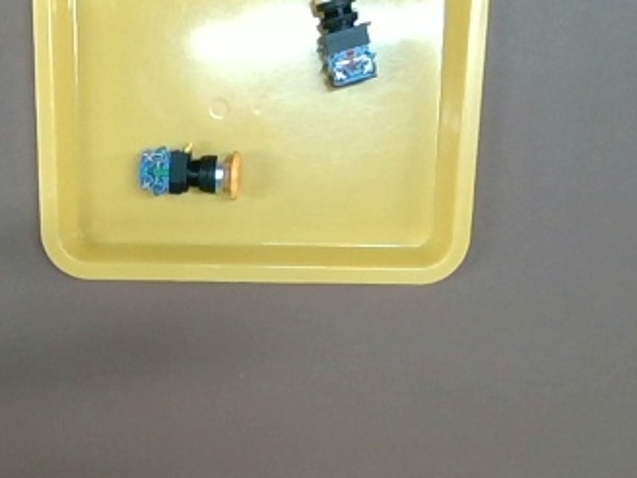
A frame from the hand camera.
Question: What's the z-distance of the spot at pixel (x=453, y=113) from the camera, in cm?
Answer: 59.3 centimeters

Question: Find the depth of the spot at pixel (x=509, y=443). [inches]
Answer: 25.8 inches

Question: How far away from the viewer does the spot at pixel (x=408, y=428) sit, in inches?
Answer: 25.4 inches

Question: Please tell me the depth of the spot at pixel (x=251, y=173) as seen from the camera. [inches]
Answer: 23.5 inches

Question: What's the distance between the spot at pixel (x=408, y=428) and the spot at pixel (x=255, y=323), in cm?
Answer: 16.0 centimeters

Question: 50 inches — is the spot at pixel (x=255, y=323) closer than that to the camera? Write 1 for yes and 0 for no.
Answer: 1

